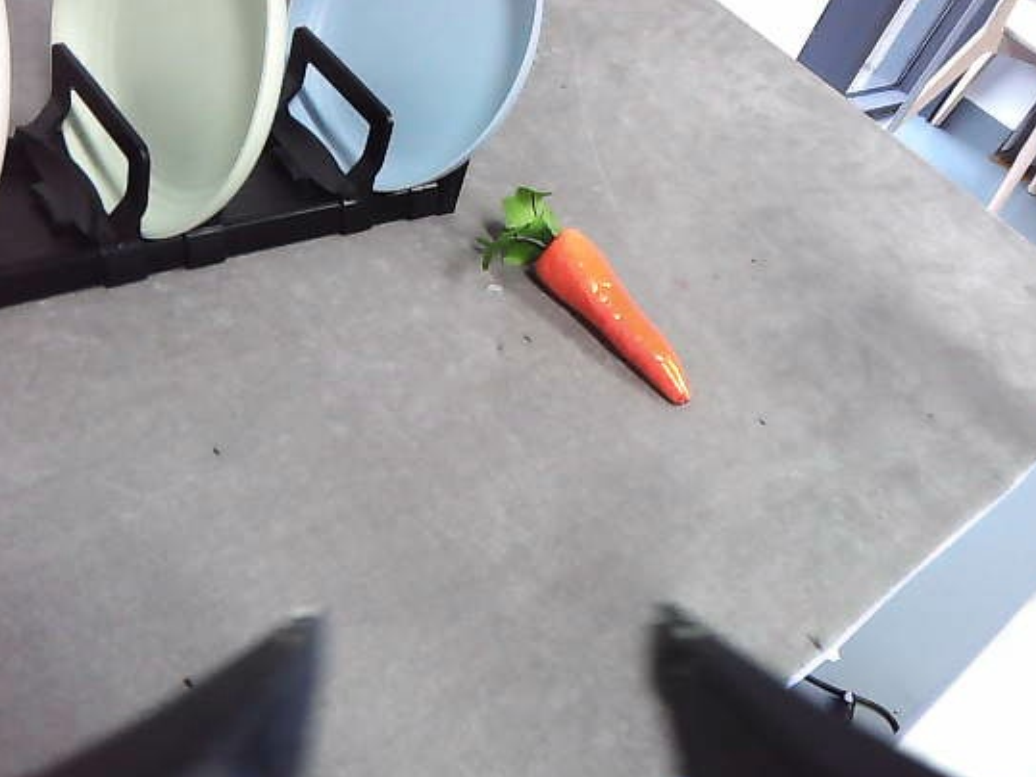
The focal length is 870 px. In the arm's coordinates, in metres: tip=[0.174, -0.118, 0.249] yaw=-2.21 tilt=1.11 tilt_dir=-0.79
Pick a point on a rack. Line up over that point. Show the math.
Rack: at (31, 245)
Going straight down, the gripper lands: below the picture
Offset right in the picture ~ -0.190 m
Offset up in the picture ~ 0.335 m
Picture right, in the arm's axes = (cos(yaw), sin(yaw)) = (cos(-2.21), sin(-2.21)) = (-0.597, -0.803)
Picture up, in the arm's axes = (-sin(yaw), cos(yaw)) = (0.803, -0.597)
Move = offset right * picture right + offset up * picture up = -0.190 * (-0.597, -0.803) + 0.335 * (0.803, -0.597) = (0.382, -0.047) m
Target = tip + move = (0.174, -0.118) + (0.382, -0.047) = (0.556, -0.165) m
Length of the move = sqrt(0.382**2 + (-0.047)**2) = 0.385 m
Lined up to begin with (within 0.02 m)? 0.385 >= 0.02, so no
